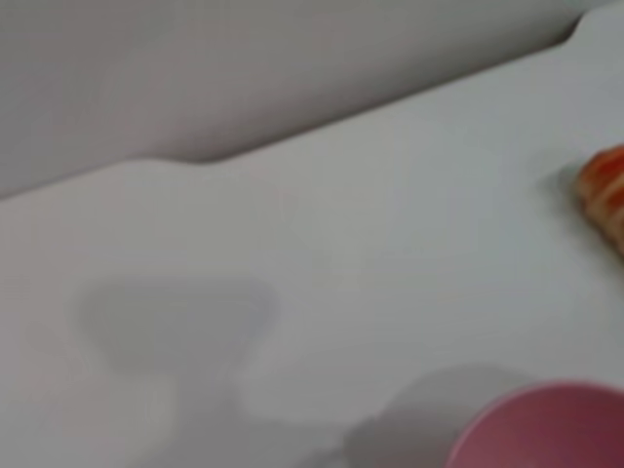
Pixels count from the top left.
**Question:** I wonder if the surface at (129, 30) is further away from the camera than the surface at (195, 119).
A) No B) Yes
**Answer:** A

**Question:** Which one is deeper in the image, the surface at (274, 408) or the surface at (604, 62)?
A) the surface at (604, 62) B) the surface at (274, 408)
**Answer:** A

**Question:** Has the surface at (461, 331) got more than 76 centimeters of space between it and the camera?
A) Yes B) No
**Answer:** B

